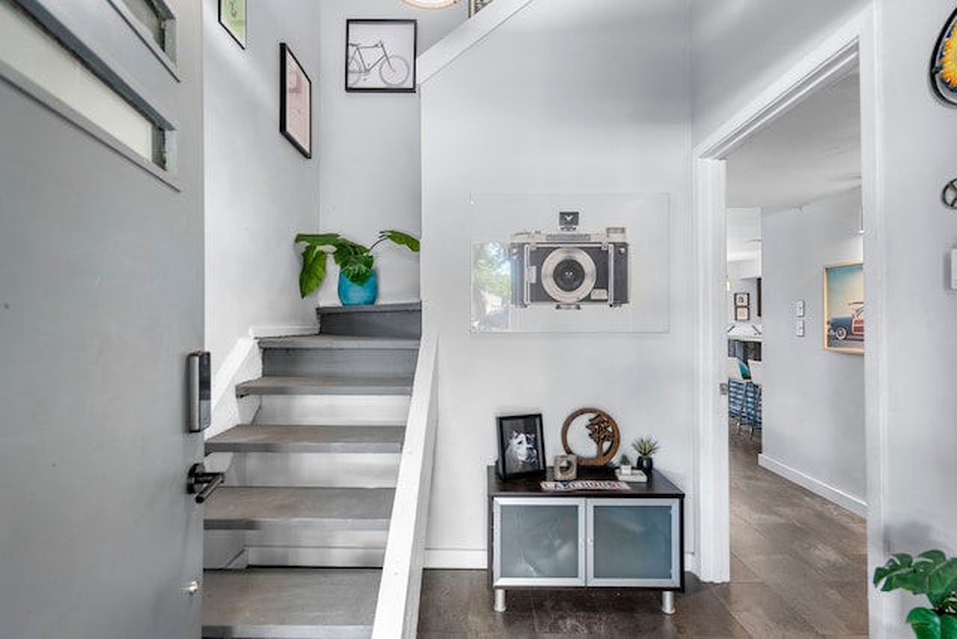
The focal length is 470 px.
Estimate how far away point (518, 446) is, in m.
2.19
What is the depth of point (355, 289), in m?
2.92
